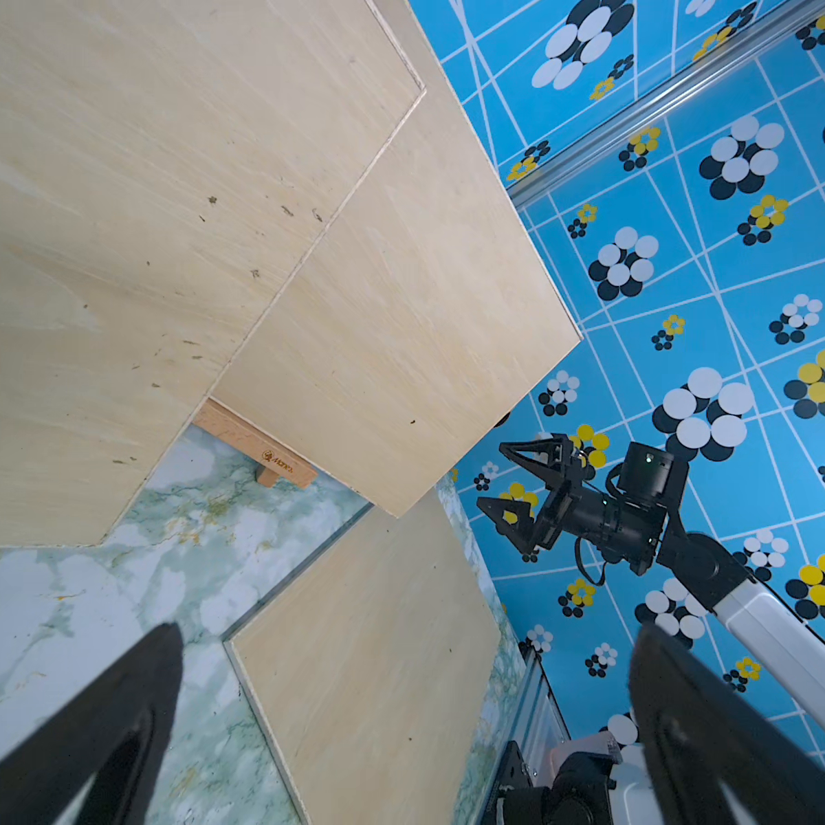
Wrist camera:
How big is the sideways gap from the hand to the plywood board at pixel (29, 196), and which way?
Options: right 0.125 m | left 0.125 m
=> left 0.125 m
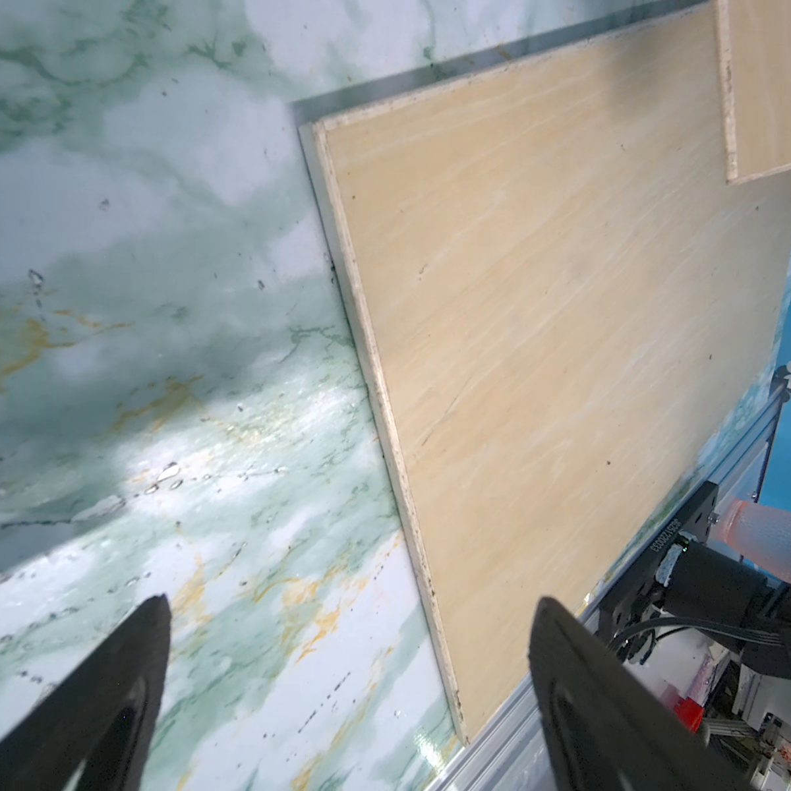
How big is the sideways gap from the hand to the plywood board at pixel (564, 275), and which way?
Options: right 0.098 m | left 0.098 m
=> right 0.098 m
